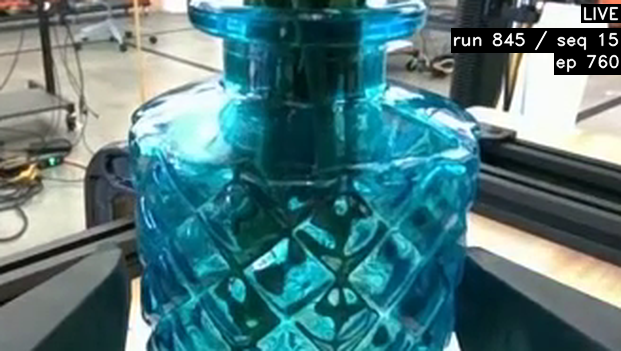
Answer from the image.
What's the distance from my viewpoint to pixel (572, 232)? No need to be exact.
313 mm
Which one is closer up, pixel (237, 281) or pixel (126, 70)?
pixel (237, 281)
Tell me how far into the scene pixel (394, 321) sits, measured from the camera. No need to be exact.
91 mm
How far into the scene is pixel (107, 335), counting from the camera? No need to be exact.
88 mm
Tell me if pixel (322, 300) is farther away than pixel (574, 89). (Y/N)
N
